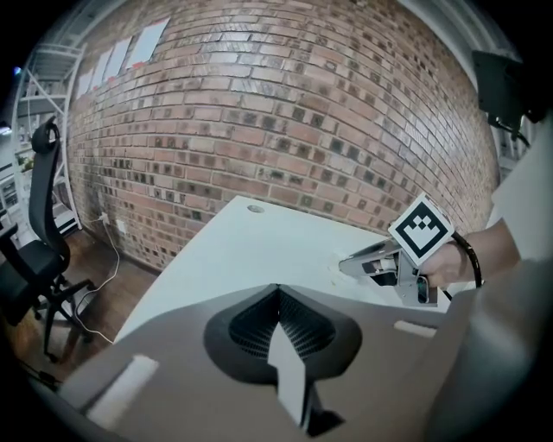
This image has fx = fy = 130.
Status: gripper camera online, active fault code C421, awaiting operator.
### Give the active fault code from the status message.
C421

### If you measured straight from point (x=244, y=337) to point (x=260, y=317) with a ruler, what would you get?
approximately 0.8 inches

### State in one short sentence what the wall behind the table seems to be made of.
The wall seems to be made of reddish-brown bricks.

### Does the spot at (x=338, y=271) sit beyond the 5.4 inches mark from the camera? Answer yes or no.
yes

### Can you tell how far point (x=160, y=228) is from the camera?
approximately 22.6 inches

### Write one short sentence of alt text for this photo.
A wide-angle gripper view shows a white table against a brick wall, with a black office chair on the left and a hand near a black-and-white marker on the right.

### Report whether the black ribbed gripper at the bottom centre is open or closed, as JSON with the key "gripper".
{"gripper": "closed"}

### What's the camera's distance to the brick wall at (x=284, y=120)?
approximately 15.2 inches

